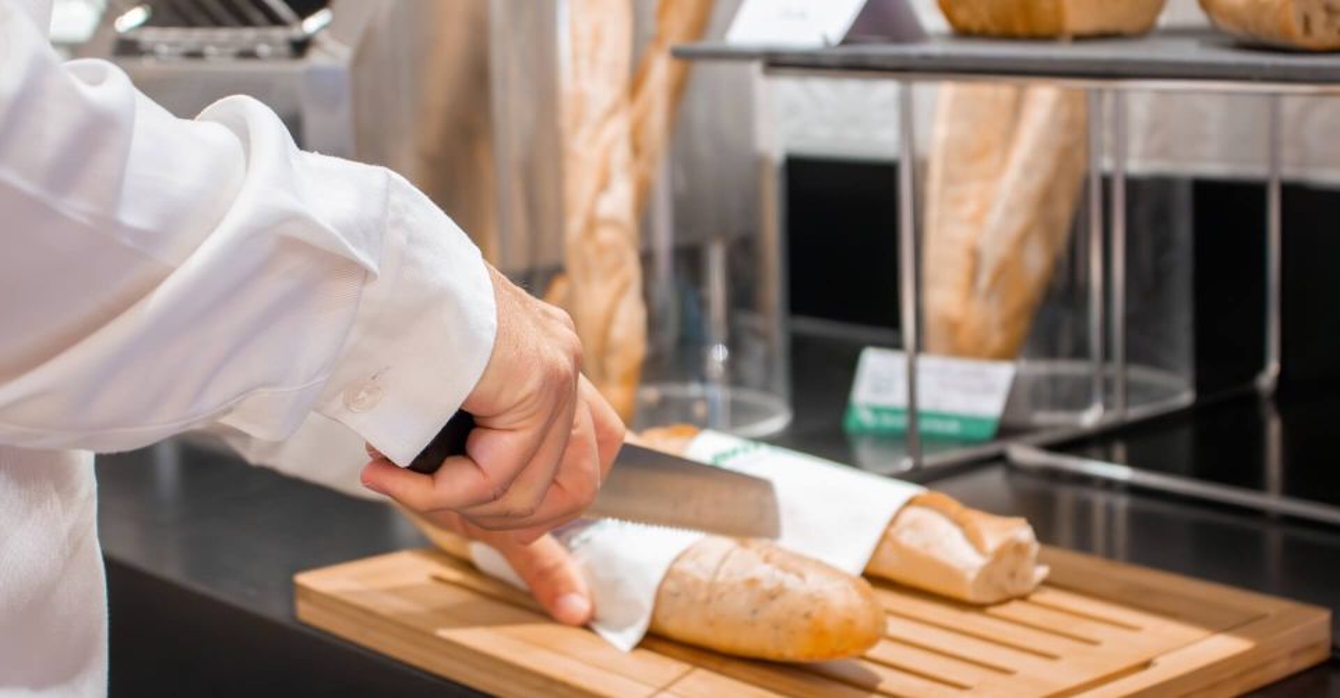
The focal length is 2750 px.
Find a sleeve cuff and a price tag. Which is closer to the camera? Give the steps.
Sleeve cuff: pixel (413, 331), depth ≈ 117.8 cm
Price tag: pixel (937, 395), depth ≈ 192.6 cm
Compare the depths: 117.8 < 192.6
Closer: sleeve cuff
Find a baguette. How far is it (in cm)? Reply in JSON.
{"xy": [748, 602], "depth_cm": 140.5}
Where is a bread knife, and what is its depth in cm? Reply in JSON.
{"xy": [655, 489], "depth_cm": 145.4}
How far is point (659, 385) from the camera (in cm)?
198.2
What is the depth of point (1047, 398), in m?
1.939
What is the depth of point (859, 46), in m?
1.680
